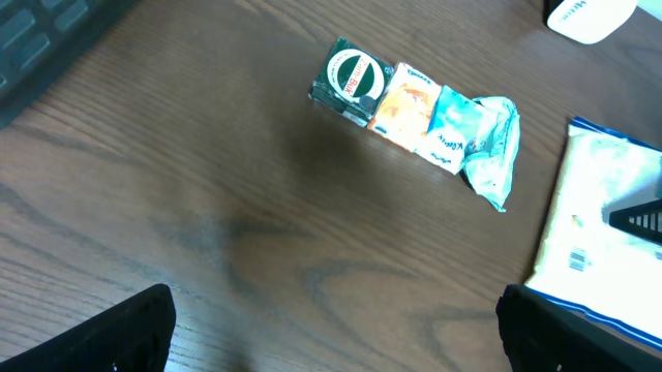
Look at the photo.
- By how much, and which way, is the small barcode at (577, 256) off to the side of the gripper? In cm, please. Round it.
= 25 to the right
- Along the gripper's axis, how far is the small barcode at (577, 256) ahead of the jaws? In cm, please. Round it. Leave out the unit.
= 21
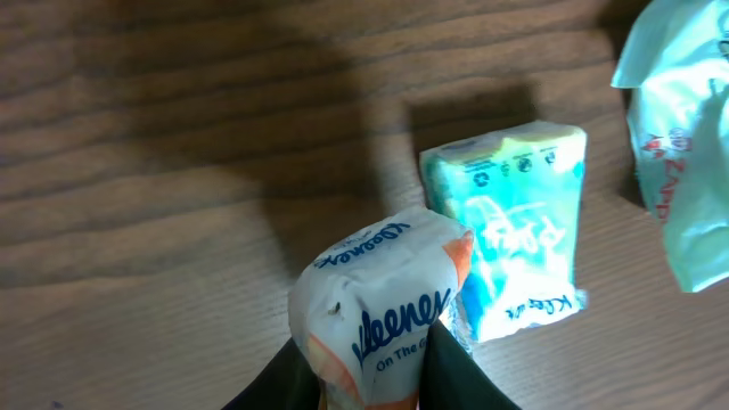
- By how much, and which way, is the teal tissue packet at (502, 177) off to the side of the gripper? In cm, please. Round it.
= 4 to the right
- Along the gripper's axis, how far is the teal tissue packet at (502, 177) ahead of the jaws? In cm, please. Round it. Leave out the unit.
= 4
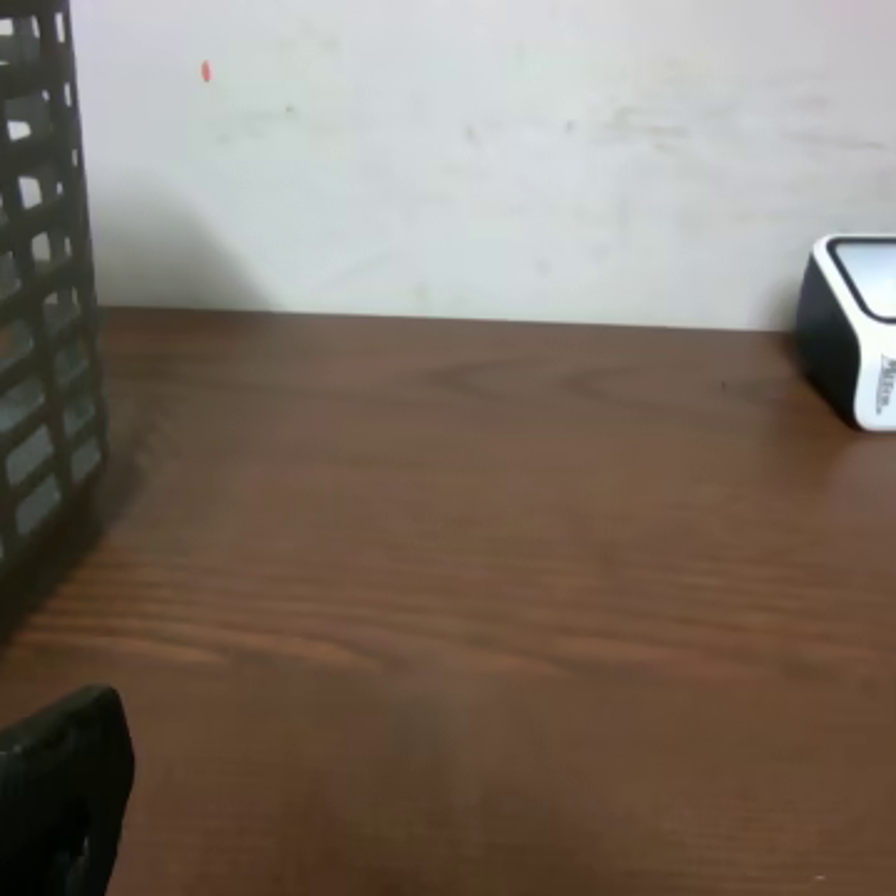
- By how much, and which way, is the white barcode scanner at (892, 334) off to the side of the gripper? In cm, please. Round it.
= 22 to the right
- Along the gripper's axis, how far is the white barcode scanner at (892, 334) ahead of the jaws? In cm, please. Round it. Leave out the unit.
= 38
